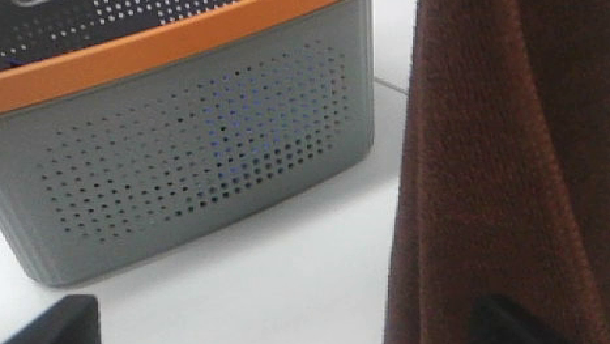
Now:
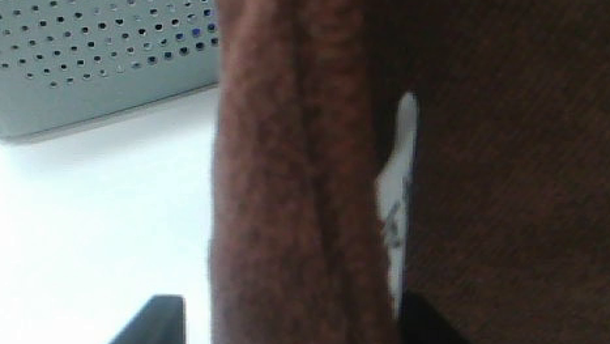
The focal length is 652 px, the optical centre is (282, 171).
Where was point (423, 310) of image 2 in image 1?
on the gripper
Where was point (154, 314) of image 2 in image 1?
on the gripper
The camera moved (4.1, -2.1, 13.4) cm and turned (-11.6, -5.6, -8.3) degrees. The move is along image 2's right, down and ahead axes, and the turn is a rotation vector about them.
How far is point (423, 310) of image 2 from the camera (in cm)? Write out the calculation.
Same point in image 1: it moves with the camera, so can't triangulate
Depth by eye ≈ 11.0 cm
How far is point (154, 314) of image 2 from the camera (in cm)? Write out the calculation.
Same point in image 1: it moves with the camera, so can't triangulate
Depth by eye ≈ 11.2 cm
